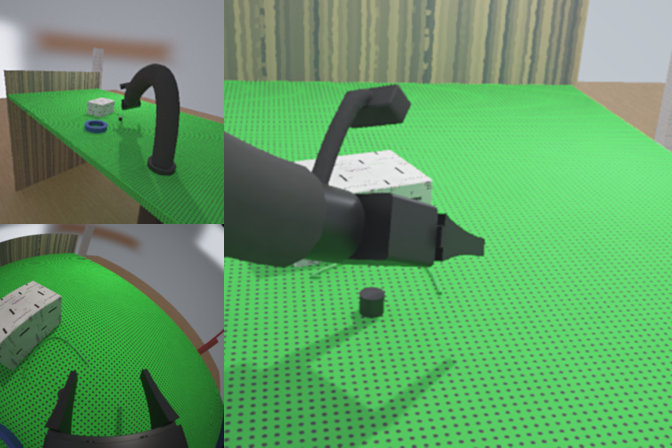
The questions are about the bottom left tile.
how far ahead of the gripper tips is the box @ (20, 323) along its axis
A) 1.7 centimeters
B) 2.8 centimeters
B
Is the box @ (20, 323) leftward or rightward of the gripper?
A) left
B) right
A
